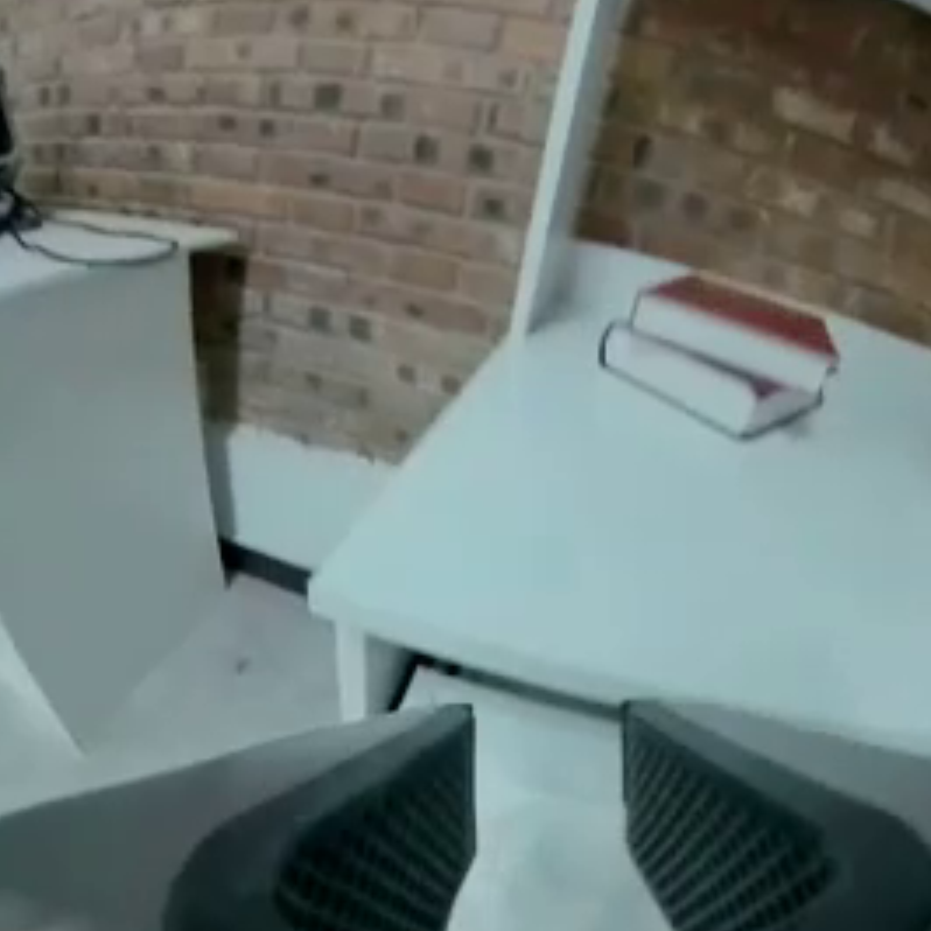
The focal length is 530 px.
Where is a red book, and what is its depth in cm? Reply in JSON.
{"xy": [733, 327], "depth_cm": 39.0}
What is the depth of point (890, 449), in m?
0.454
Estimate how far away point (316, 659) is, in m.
0.918
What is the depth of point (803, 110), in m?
0.595
